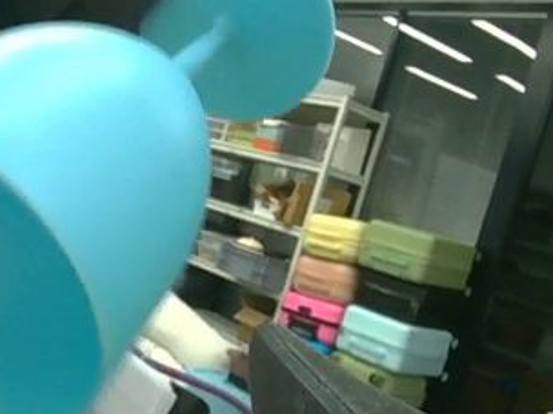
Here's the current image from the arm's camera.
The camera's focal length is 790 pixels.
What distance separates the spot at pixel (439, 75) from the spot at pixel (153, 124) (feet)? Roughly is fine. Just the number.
15
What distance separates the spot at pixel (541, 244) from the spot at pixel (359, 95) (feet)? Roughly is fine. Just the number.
4
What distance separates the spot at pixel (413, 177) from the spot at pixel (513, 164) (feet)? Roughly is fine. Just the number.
2
